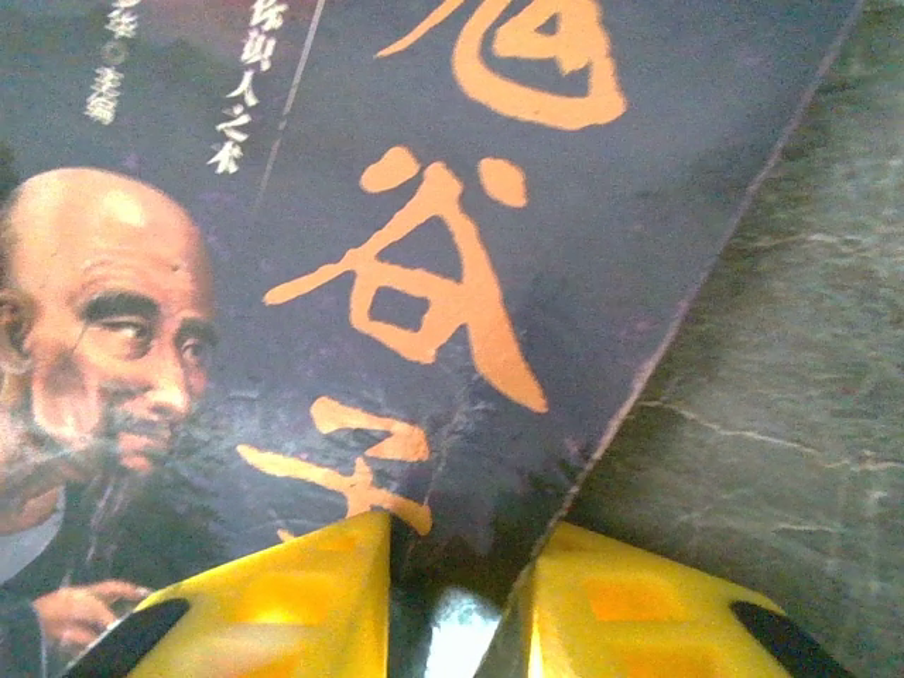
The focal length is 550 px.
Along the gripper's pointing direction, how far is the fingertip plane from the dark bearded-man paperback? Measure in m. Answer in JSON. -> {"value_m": 0.020}
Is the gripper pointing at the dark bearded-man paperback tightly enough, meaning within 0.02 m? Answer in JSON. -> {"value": false}
